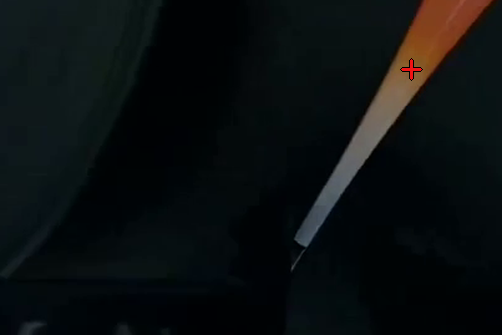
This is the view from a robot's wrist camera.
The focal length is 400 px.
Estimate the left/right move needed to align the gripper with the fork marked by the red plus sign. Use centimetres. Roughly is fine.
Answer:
Right by 2 cm.
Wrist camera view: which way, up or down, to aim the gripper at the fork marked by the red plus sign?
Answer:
Up.
